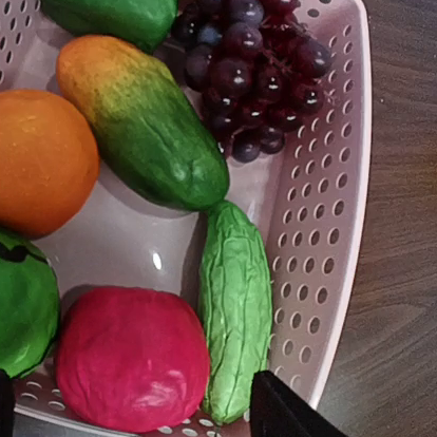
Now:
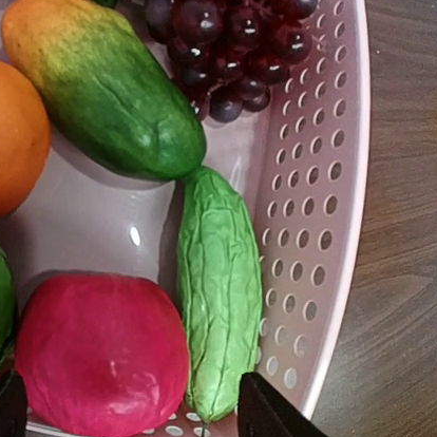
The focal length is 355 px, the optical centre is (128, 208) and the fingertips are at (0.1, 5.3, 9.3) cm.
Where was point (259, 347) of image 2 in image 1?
[268, 359]
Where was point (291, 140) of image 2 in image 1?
[301, 181]
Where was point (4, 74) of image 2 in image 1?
[65, 109]
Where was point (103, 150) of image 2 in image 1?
[144, 181]
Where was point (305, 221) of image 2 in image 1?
[311, 250]
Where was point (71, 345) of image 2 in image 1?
[115, 345]
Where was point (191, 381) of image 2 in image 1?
[209, 385]
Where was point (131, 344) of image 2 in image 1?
[166, 346]
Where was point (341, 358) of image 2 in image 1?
[339, 378]
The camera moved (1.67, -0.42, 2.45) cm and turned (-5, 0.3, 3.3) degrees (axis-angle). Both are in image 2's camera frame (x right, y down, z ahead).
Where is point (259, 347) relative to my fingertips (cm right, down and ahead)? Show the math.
Same point in image 1: (268, 359)
Lens distortion: too large to triangulate
Depth: about 15.4 cm
Right of the camera: about 6.3 cm
Down from the camera: about 6.7 cm
Offset = (right, down, depth) - fingertips = (6.3, 6.7, 15.4) - (0.1, 5.3, 9.3) = (6.2, 1.4, 6.1) cm
Between the fingers? no
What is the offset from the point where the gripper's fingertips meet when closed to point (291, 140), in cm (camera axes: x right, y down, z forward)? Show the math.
Same point in image 1: (301, 181)
Lens distortion: too large to triangulate
Depth: about 17.1 cm
Right of the camera: about 8.6 cm
Down from the camera: about -3.5 cm
Offset = (right, down, depth) - fingertips = (8.6, -3.5, 17.1) - (0.1, 5.3, 9.3) = (8.5, -8.8, 7.8) cm
Between the fingers? no
